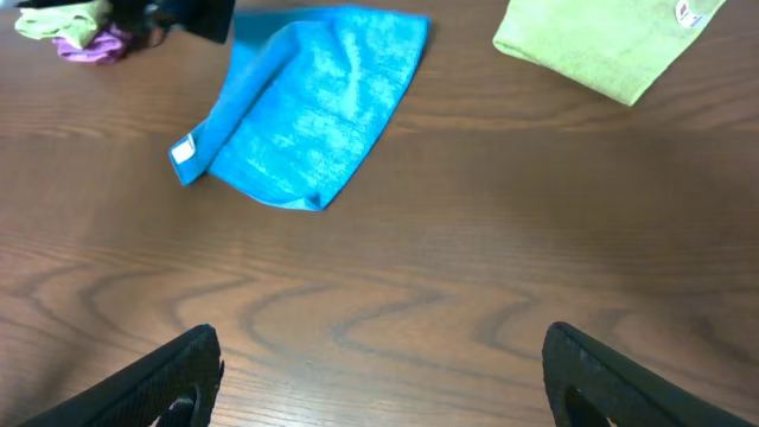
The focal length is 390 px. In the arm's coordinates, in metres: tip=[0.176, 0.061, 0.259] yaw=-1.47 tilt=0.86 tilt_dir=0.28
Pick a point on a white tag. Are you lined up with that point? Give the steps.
White tag: pixel (183, 152)
Spot straight below the gripper: (440, 373)
Offset right in the image ≈ -0.288 m
Offset up in the image ≈ 0.242 m
Image right, in the arm's axes = (cos(yaw), sin(yaw)) = (cos(-1.47), sin(-1.47)) = (0.101, -0.995)
Image up, in the arm's axes = (-sin(yaw), cos(yaw)) = (0.995, 0.101)
Move = offset right * image right + offset up * image up = -0.288 * (0.101, -0.995) + 0.242 * (0.995, 0.101) = (0.212, 0.311) m
New position = tip + move = (0.176, 0.061) + (0.212, 0.311) = (0.388, 0.372) m
Length of the move = sqrt(0.212^2 + 0.311^2) = 0.376 m
Lined up (within 0.02 m)? 0.376 >= 0.02, so no
